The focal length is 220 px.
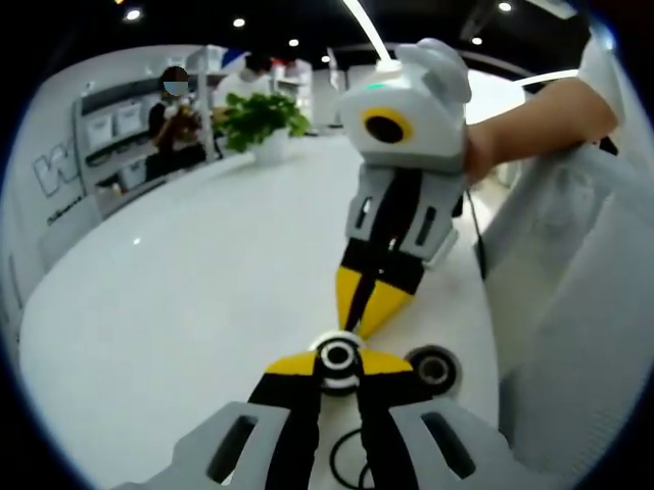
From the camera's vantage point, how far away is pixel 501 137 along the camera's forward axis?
0.152 m

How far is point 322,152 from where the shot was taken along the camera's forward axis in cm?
87.4

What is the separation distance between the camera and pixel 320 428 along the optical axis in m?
0.097

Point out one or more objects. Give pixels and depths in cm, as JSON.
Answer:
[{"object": "green plant", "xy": [261, 114], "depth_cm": 59.4}]

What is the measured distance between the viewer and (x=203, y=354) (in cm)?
13.8

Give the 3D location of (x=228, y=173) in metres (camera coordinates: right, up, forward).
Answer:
(-0.394, 0.293, 0.712)

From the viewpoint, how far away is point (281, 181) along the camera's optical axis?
0.517 m

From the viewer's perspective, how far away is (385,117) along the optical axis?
9.5cm

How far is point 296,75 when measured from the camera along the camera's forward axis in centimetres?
302.5

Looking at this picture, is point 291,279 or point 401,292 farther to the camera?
point 291,279

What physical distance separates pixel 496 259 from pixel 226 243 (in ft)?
1.141

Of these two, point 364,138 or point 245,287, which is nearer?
point 364,138

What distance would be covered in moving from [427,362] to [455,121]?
14.2cm

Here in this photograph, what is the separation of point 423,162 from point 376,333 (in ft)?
0.414

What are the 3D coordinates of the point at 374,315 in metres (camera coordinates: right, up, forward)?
(0.026, -0.041, 0.131)

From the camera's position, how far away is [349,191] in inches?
16.58

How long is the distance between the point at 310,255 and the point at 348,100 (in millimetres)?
175

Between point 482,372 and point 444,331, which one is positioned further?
point 444,331
